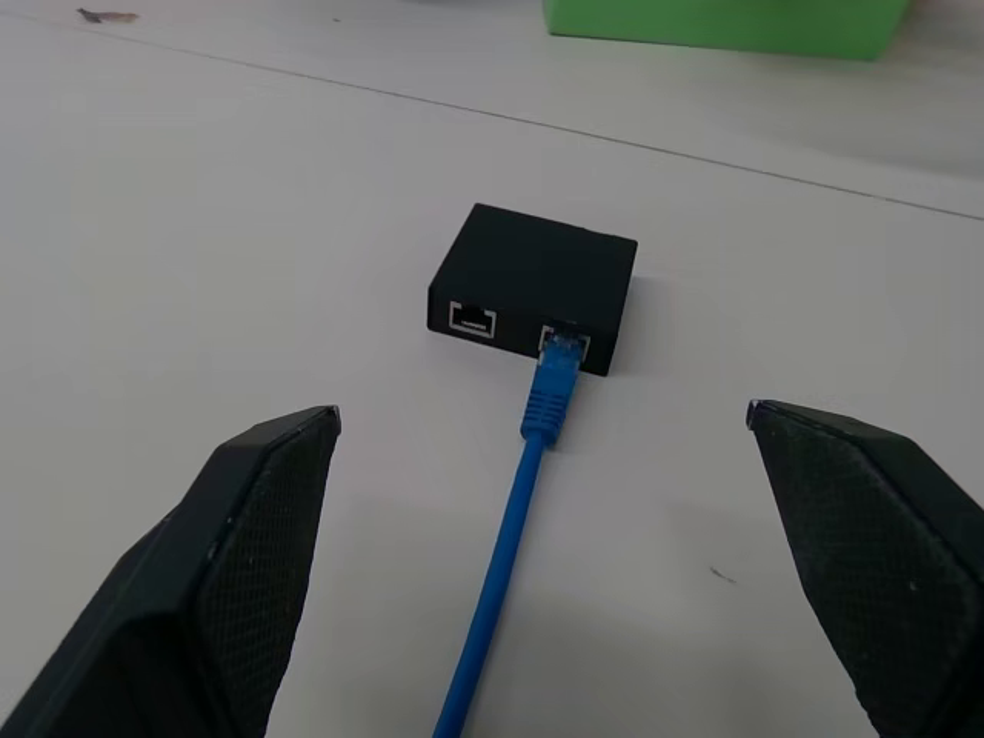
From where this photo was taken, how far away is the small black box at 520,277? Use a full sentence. The small black box at 520,277 lies at roughly 17.4 centimeters from the camera.
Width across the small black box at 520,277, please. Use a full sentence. The real-world width of the small black box at 520,277 is close to 5.2 centimeters.
